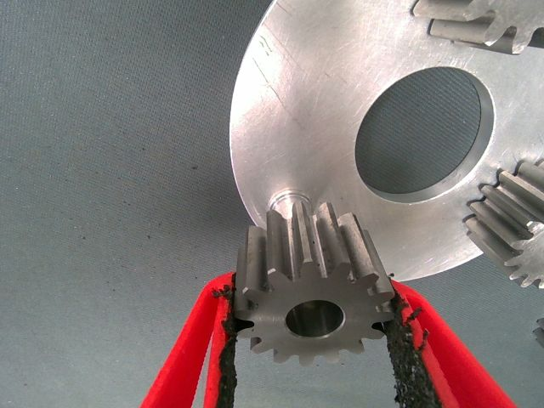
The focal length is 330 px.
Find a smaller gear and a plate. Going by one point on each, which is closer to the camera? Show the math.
Smaller gear: pixel (309, 298), depth ≈ 8.1 cm
Plate: pixel (314, 110), depth ≈ 11.1 cm
Depths: 8.1 < 11.1
Closer: smaller gear
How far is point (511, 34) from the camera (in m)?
0.079
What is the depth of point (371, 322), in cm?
8.7
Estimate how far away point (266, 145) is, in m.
0.116
